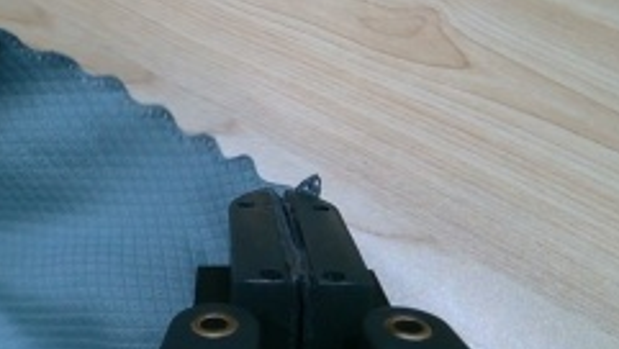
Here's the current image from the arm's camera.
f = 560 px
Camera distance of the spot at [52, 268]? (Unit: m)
0.12

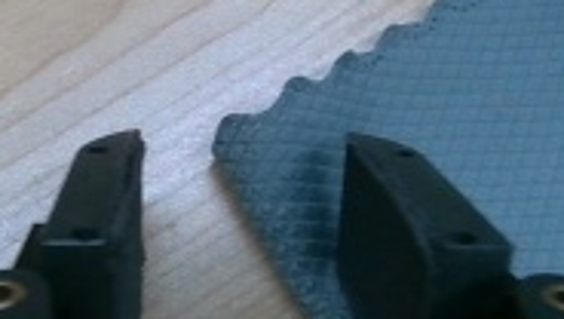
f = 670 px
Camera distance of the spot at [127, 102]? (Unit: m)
0.12

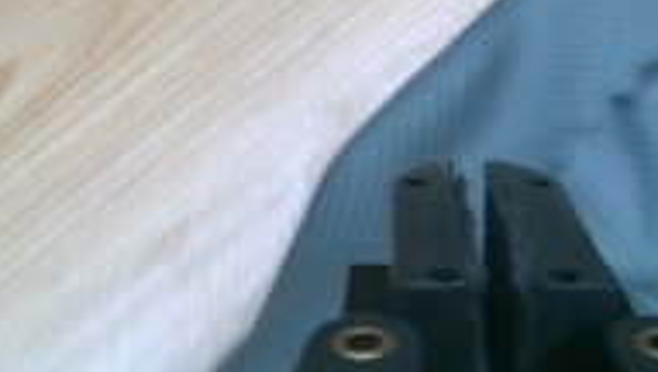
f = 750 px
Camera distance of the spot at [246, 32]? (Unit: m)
0.19

